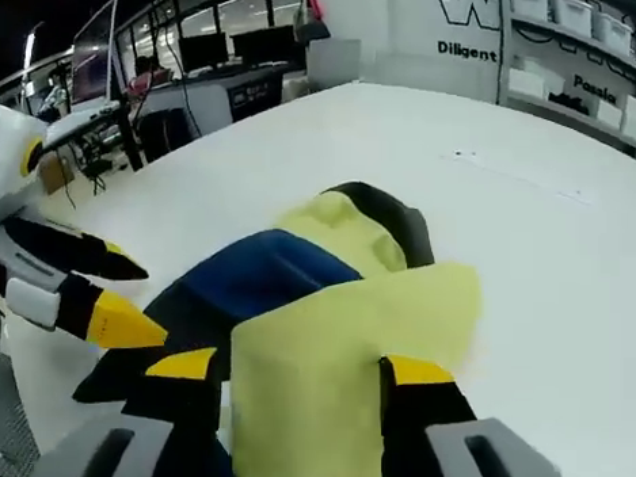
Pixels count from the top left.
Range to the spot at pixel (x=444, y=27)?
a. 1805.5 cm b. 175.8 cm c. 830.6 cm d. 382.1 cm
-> b
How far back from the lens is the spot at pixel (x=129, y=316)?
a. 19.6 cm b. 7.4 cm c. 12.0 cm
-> c
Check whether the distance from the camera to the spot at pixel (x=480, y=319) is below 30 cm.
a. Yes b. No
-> a
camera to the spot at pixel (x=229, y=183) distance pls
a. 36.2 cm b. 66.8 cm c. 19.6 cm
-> a
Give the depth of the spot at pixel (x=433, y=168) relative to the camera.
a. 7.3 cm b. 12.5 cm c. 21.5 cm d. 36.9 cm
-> d
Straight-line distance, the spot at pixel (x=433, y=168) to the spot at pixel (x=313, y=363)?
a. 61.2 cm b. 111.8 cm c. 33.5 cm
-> c
